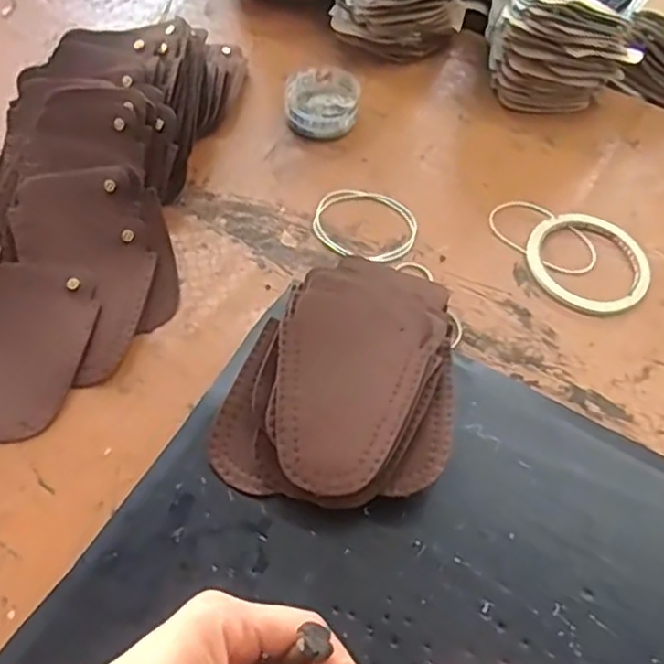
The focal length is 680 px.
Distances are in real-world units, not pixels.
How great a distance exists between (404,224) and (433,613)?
294 millimetres

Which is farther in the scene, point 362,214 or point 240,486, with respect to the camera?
point 362,214

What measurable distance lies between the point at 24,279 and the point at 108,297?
0.06 metres

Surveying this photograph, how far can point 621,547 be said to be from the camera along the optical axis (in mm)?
388

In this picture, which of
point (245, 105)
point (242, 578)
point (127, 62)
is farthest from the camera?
point (245, 105)

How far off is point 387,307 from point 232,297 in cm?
12.1

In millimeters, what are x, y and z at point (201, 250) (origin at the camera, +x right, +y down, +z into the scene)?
(-99, -62, 511)

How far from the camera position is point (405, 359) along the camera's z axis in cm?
41.1

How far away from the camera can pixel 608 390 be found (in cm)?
47.1

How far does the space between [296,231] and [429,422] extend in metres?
0.20

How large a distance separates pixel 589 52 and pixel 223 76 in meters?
0.32

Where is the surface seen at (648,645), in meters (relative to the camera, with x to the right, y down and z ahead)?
(0.169, 0.167, 0.361)

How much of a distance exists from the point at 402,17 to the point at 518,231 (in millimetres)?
241

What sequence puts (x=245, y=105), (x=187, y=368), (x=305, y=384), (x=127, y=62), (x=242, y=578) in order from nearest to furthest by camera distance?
1. (x=242, y=578)
2. (x=305, y=384)
3. (x=187, y=368)
4. (x=127, y=62)
5. (x=245, y=105)

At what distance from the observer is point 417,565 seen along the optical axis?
37.6 cm

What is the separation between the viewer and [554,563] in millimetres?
381

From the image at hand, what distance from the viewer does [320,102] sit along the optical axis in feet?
1.94

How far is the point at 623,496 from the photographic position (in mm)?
401

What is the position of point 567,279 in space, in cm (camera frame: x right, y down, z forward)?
(18.1, -4.0, 52.0)

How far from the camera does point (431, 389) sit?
1.323ft

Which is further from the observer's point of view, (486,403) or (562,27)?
(562,27)

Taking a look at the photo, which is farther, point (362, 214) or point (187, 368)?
point (362, 214)

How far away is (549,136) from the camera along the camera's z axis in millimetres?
612
